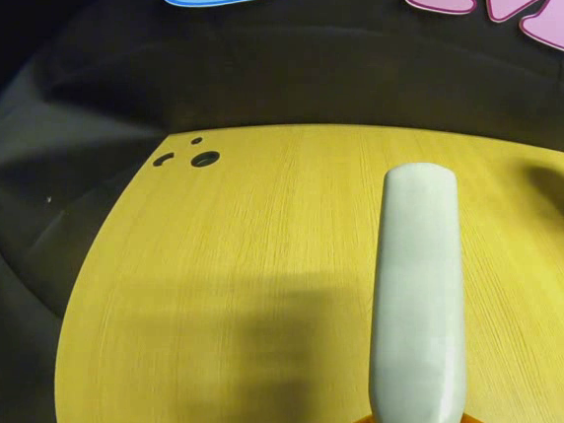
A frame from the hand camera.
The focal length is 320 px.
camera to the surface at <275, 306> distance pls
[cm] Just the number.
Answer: 31.1
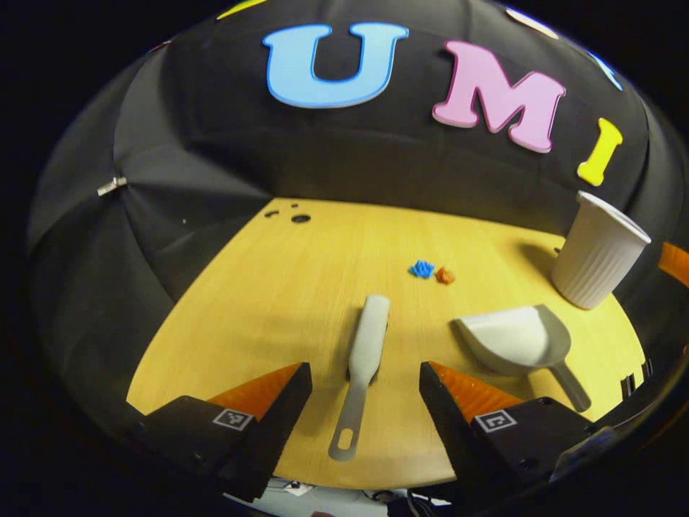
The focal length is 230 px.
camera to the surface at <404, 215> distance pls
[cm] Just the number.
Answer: 64.9
